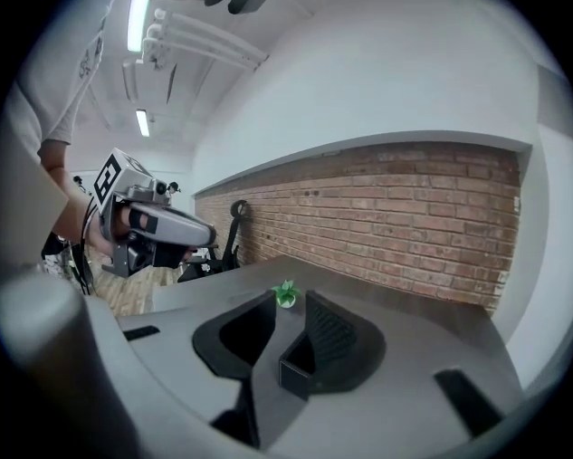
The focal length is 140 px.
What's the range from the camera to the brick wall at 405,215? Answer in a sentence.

The depth of the brick wall at 405,215 is 48.1 centimetres.

